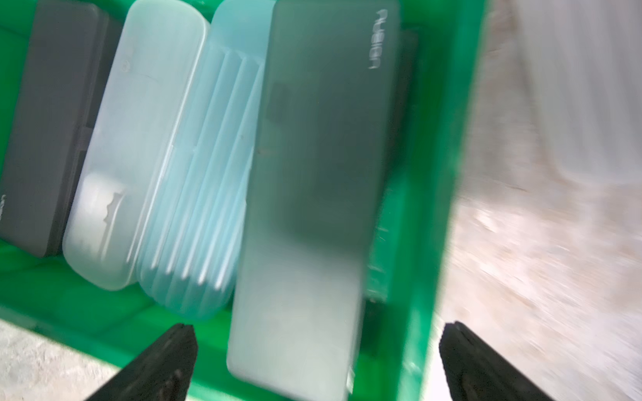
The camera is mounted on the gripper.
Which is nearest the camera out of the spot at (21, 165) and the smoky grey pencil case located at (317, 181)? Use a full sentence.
Between the spot at (21, 165) and the smoky grey pencil case located at (317, 181), the lens is nearest to the smoky grey pencil case located at (317, 181).
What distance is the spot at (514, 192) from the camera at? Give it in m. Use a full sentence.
Looking through the camera, the spot at (514, 192) is about 0.176 m away.
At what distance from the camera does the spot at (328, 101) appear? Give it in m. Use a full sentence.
Measured from the camera, the spot at (328, 101) is 0.138 m away.
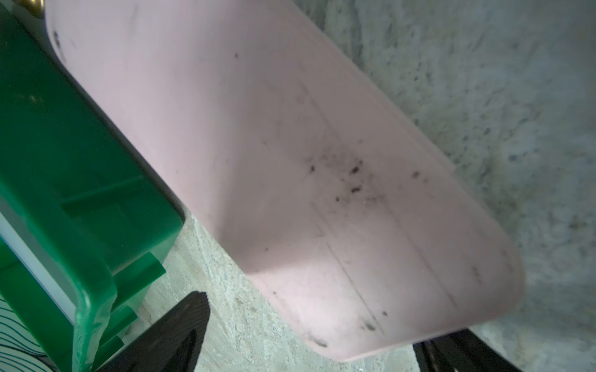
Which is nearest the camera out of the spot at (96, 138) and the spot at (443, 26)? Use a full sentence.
Between the spot at (96, 138) and the spot at (443, 26), the lens is nearest to the spot at (443, 26).
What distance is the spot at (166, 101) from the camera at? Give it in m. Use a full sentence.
Looking through the camera, the spot at (166, 101) is about 0.087 m away.
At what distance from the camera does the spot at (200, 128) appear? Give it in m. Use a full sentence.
Measured from the camera, the spot at (200, 128) is 0.085 m away.
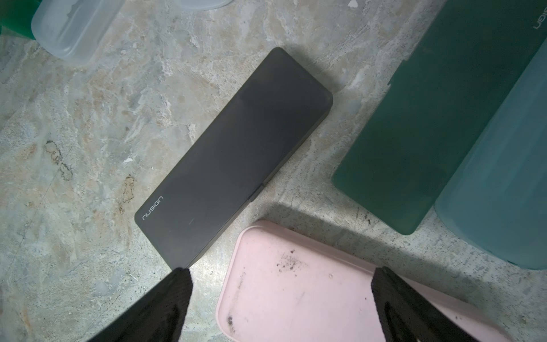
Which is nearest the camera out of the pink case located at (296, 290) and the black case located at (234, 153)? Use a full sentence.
Between the pink case located at (296, 290) and the black case located at (234, 153), the lens is nearest to the pink case.
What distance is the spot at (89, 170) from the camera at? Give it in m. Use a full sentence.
Looking through the camera, the spot at (89, 170) is about 0.217 m away.
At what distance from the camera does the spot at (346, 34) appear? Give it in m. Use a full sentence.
Measured from the camera, the spot at (346, 34) is 0.178 m away.
